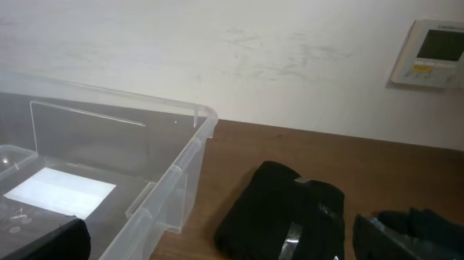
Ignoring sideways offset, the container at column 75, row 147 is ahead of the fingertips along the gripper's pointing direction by 29.5 cm.
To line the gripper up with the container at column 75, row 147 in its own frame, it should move 22.0 cm to the left and 11.0 cm down.
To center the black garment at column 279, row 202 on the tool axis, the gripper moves 8.1 cm to the right and 12.2 cm down.
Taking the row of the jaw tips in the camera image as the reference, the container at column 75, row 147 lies above it.
